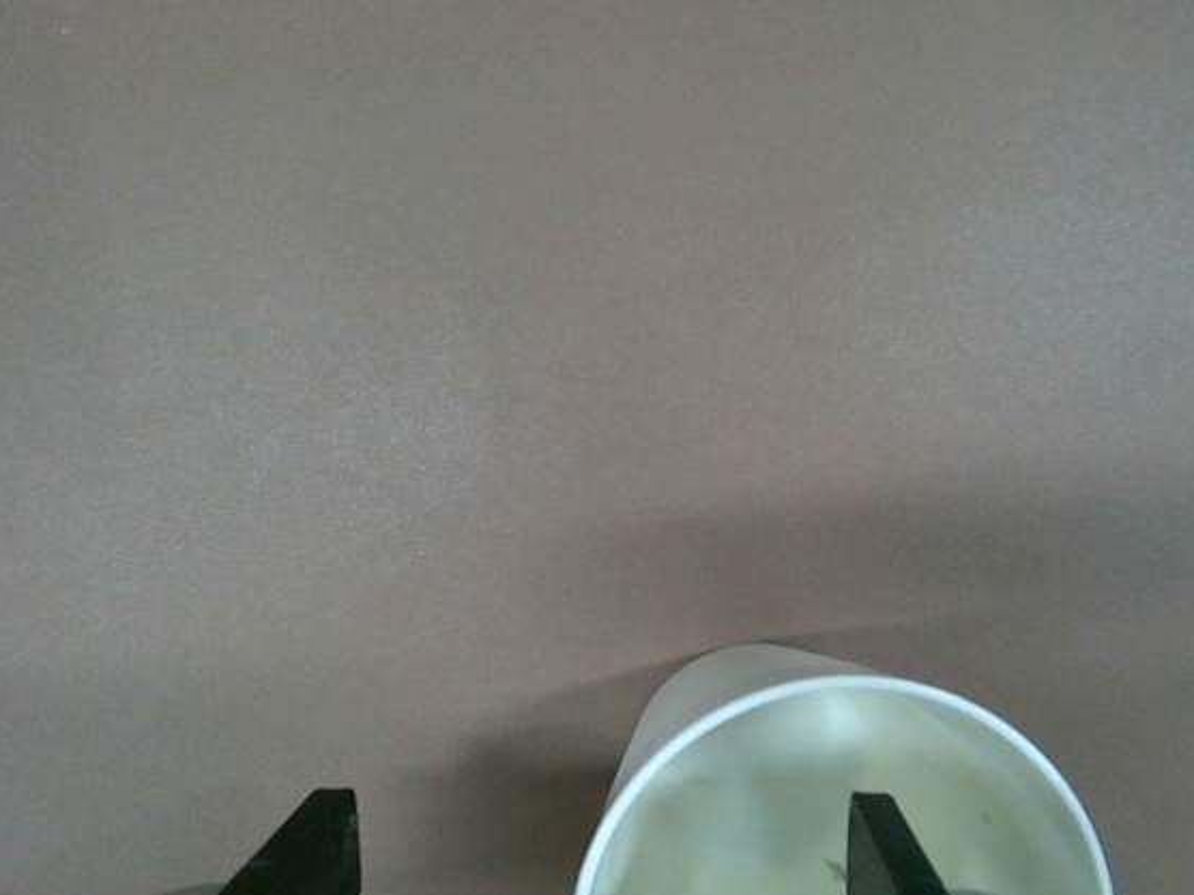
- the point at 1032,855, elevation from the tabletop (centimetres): 4.8
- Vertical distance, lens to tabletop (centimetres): 19.5
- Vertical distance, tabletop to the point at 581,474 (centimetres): 0.0
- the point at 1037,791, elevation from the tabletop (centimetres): 5.2
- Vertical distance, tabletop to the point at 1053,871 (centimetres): 5.3
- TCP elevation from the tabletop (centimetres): 3.3
